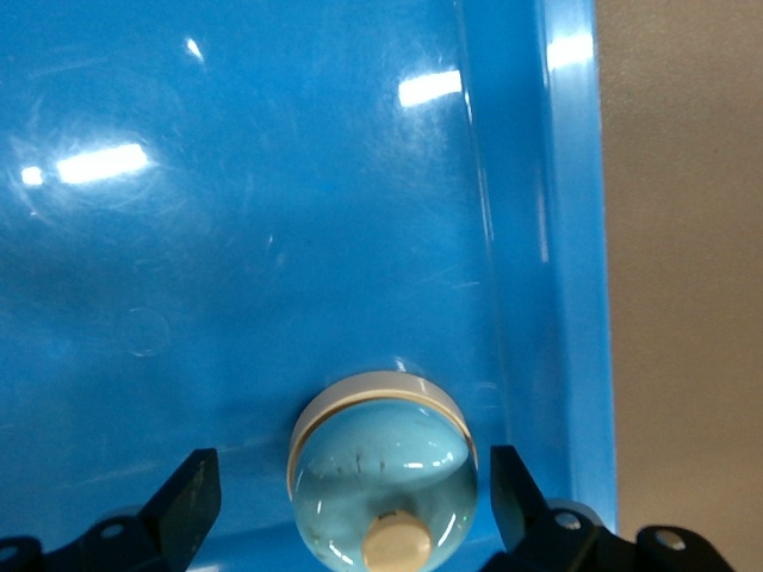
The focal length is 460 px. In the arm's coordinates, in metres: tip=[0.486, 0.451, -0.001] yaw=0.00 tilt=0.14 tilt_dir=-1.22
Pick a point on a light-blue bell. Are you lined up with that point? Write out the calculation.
Light-blue bell: pixel (382, 459)
Spot straight below the gripper: (354, 455)
Gap right in the picture: about 0.008 m
Gap up in the picture: about 0.019 m
Picture right, in the arm's axes = (cos(yaw), sin(yaw)) = (cos(0.00), sin(0.00)) = (1.000, 0.000)
Picture up, in the arm's axes = (-sin(yaw), cos(yaw)) = (0.000, 1.000)
Move = gap right * picture right + gap up * picture up = 0.008 * (1.000, 0.000) + 0.019 * (0.000, 1.000) = (0.008, 0.019) m
Target = tip + move = (0.486, 0.451) + (0.008, 0.019) = (0.494, 0.470) m
Distance to move = sqrt(0.008^2 + 0.019^2) = 0.021 m
Lined up (within 0.02 m)? 0.021 >= 0.02, so no
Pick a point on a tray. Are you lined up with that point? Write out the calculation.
Tray: pixel (239, 238)
Spot straight below the gripper: (354, 455)
Gap right in the picture: about -0.034 m
Gap up in the picture: about 0.078 m
Picture right, in the arm's axes = (cos(yaw), sin(yaw)) = (cos(0.00), sin(0.00)) = (1.000, 0.000)
Picture up, in the arm's axes = (-sin(yaw), cos(yaw)) = (0.000, 1.000)
Move = gap right * picture right + gap up * picture up = -0.034 * (1.000, 0.000) + 0.078 * (0.000, 1.000) = (-0.034, 0.078) m
Target = tip + move = (0.486, 0.451) + (-0.034, 0.078) = (0.452, 0.529) m
Distance to move = sqrt((-0.034)^2 + 0.078^2) = 0.085 m
Lined up (within 0.02 m)? 0.085 >= 0.02, so no
